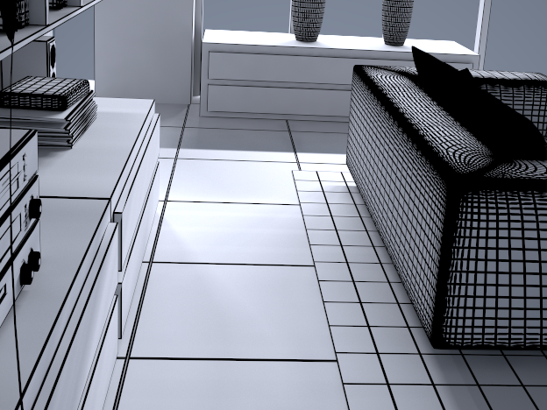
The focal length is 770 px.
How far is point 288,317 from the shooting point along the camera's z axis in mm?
2365

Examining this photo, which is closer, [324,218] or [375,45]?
[324,218]

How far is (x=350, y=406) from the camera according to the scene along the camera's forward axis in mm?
1956

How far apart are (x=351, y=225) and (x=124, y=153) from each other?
1097 mm

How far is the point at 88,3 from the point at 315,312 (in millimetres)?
1511

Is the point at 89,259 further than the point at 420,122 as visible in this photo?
No

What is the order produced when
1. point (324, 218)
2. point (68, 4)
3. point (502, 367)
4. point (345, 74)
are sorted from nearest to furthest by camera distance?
point (502, 367) → point (68, 4) → point (324, 218) → point (345, 74)

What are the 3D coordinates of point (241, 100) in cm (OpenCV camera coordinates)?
(-19, -63, 457)

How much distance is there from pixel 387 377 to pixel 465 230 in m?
0.44

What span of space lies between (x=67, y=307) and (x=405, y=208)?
1.24 meters

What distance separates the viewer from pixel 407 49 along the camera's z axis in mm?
4631

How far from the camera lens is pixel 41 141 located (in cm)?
230

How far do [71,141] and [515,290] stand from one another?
4.43 ft

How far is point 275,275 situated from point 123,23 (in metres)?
2.65

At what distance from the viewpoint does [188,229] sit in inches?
117

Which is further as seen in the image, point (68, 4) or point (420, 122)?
point (68, 4)

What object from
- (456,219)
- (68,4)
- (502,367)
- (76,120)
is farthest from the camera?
(68,4)

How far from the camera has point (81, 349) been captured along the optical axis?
4.92 ft

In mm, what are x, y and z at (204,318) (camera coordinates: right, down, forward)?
(-203, 332, 2335)

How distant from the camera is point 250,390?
2005mm

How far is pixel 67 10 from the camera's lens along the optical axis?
2727mm

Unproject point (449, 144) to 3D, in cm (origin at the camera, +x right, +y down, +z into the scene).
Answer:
(51, -18, 222)

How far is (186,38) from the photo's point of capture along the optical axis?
15.6 ft
